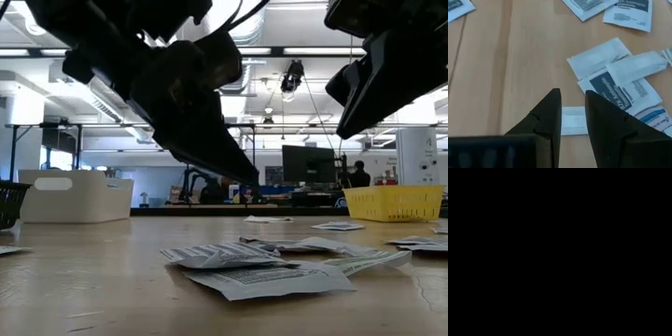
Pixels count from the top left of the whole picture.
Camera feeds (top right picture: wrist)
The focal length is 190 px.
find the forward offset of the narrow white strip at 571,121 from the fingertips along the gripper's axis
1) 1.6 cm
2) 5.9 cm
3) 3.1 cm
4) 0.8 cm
3
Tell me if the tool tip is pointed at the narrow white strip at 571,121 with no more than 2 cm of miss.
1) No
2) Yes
1
